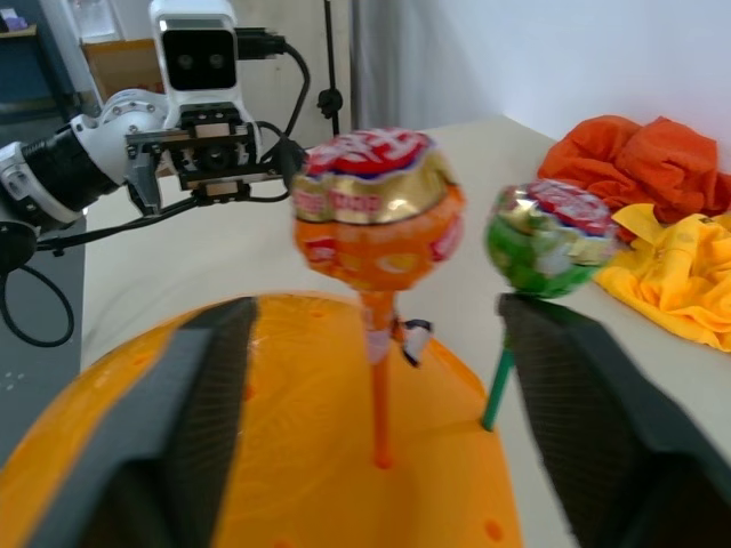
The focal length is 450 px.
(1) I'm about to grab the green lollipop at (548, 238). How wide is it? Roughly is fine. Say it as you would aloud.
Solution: Twenty-seven millimetres
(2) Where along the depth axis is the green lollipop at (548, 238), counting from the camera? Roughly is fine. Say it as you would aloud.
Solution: One hundred one millimetres
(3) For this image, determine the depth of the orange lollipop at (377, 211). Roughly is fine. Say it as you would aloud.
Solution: Ninety-one millimetres
